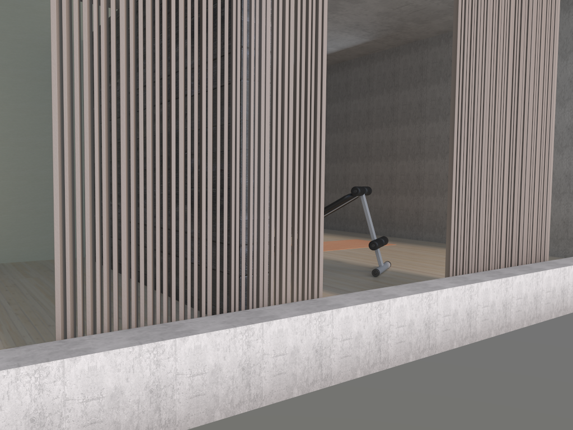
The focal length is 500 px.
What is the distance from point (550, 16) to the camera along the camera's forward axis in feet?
10.7

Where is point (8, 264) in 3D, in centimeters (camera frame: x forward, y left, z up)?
(451, 253, -45)

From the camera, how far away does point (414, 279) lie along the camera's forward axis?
402 cm

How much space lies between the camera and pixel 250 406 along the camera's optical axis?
1768 mm

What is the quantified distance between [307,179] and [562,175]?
435 cm

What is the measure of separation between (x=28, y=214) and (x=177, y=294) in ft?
7.65

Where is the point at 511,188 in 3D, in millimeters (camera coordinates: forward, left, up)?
(3096, -1402, 162)

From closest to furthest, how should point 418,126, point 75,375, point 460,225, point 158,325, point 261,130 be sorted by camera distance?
point 75,375
point 158,325
point 261,130
point 460,225
point 418,126

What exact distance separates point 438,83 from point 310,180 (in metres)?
5.13

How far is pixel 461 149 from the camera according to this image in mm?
2764

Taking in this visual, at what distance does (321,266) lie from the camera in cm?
220

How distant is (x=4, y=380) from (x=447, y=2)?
5.56 m

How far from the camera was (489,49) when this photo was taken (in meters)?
2.87

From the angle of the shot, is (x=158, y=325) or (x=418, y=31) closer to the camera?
(x=158, y=325)

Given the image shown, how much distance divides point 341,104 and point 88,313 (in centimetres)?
706

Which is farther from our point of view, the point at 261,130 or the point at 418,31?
the point at 418,31

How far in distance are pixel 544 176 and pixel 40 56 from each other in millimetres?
4431

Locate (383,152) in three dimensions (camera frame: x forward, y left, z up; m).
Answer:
(7.44, -1.46, 0.94)

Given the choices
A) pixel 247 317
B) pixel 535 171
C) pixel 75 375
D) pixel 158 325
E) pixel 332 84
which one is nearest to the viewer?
pixel 75 375

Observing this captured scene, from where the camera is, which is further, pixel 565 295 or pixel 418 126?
pixel 418 126

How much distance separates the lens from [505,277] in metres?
2.73

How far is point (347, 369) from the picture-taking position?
2.04 metres

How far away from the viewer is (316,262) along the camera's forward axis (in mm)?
2183
